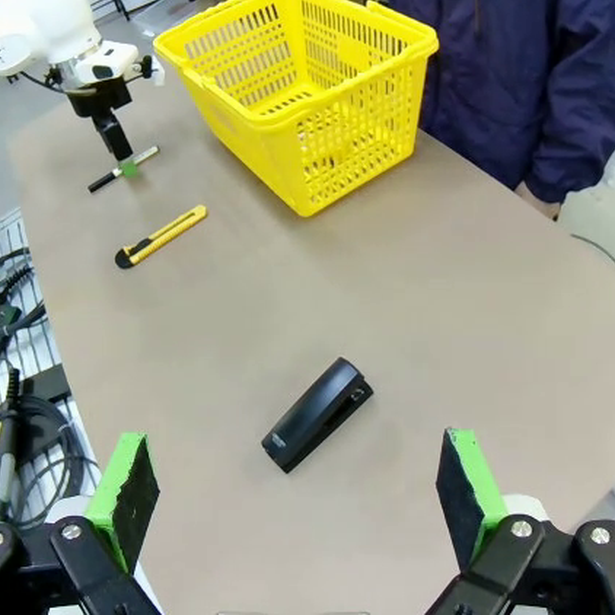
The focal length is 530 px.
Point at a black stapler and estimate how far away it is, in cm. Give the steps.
Pixel: (318, 416)
Endpoints: (272, 458), (359, 372)
Apparent size = sqrt((359 - 272)^2 + (458 - 372)^2) = 122 px
Actual size: about 11.3 cm
Depth = focal length * actual size / apparent size = 530 * 11.3 / 122 = 49.1 cm
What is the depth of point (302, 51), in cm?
82.4
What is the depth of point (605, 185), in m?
1.75
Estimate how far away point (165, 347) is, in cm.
60.6
